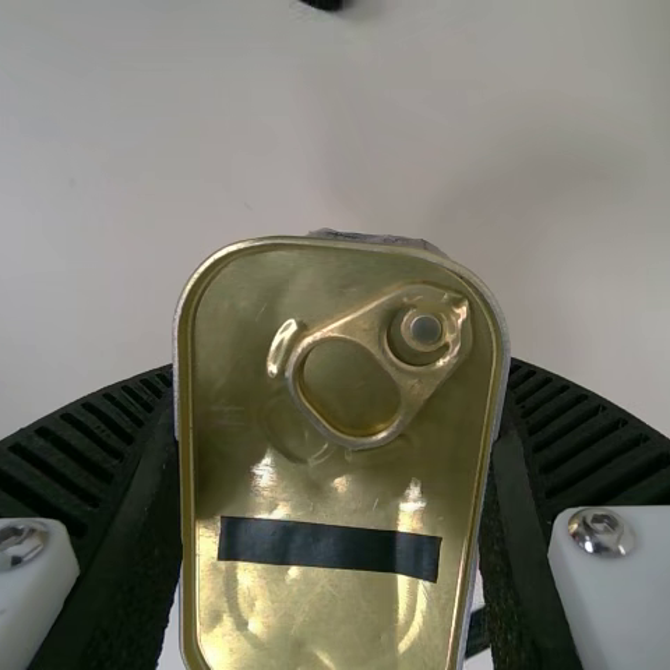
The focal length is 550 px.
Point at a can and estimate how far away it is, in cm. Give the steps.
Pixel: (342, 356)
Opposite edges: (180, 450), (489, 450)
Span in pixels = 489 - 180 = 309 px
Real span: about 5.2 cm
Depth = focal length * real span / span in pixels = 550 * 5.2 / 309 = 9.3 cm
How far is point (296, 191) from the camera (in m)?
0.208
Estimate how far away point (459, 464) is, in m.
0.094
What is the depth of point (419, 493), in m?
0.095
